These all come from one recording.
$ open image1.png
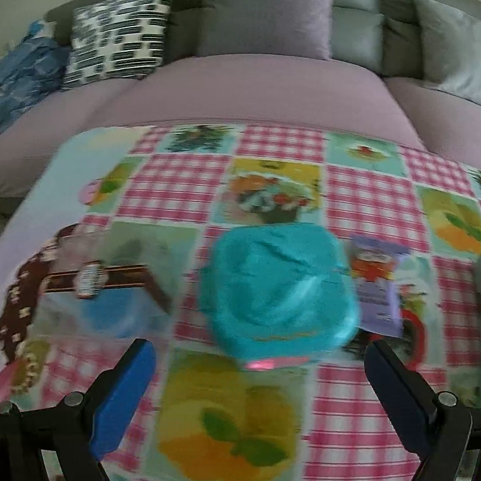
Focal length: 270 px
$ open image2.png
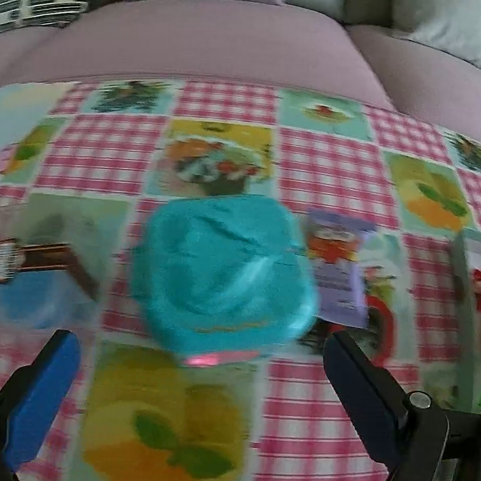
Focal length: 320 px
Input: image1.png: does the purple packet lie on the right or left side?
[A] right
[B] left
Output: [A]
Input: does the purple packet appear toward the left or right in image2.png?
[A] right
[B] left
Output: [A]
